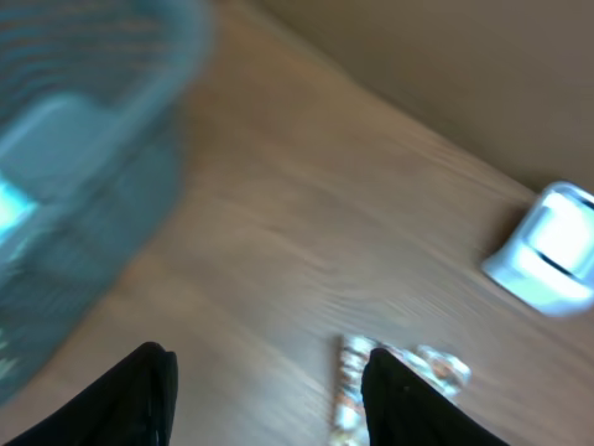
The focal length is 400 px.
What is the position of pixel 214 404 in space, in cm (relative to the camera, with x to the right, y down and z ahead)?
(-9.3, 20.4, 44.4)

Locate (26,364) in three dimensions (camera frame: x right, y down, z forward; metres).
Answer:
(-0.261, 0.137, 0.365)

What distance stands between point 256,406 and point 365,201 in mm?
290

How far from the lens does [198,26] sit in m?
0.253

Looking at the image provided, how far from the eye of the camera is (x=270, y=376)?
18.17 inches

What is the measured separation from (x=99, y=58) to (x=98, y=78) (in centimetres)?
4.5

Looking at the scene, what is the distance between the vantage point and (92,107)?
0.495 m

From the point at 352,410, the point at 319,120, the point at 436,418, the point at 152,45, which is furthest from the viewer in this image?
the point at 319,120

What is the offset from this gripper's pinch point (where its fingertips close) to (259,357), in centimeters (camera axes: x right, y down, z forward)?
(-3.6, 12.3, 37.1)

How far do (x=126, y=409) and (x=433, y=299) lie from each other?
49.3cm

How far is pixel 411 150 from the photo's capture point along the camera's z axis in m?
0.581

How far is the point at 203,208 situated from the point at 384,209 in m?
0.239

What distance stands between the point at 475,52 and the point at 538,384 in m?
0.399

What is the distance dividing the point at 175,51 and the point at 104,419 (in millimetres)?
236

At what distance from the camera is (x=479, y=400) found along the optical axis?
484 millimetres

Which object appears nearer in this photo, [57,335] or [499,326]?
[57,335]

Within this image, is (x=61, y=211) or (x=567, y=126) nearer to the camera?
(x=61, y=211)

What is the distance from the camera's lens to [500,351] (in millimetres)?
506

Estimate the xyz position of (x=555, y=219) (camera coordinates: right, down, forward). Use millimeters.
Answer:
(294, -4, 480)

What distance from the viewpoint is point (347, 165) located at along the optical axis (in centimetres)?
56.0

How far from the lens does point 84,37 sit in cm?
37.1

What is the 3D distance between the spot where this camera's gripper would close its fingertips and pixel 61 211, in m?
0.179

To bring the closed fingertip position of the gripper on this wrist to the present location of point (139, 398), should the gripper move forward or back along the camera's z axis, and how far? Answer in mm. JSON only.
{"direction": "back", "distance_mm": 20}

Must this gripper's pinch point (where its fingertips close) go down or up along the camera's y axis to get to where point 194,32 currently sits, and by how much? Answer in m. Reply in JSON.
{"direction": "up", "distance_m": 0.155}

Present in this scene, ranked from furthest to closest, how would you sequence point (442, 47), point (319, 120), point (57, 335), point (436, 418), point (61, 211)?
point (319, 120) → point (442, 47) → point (57, 335) → point (61, 211) → point (436, 418)

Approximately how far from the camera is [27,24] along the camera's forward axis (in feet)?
1.301

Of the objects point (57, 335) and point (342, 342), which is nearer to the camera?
point (57, 335)
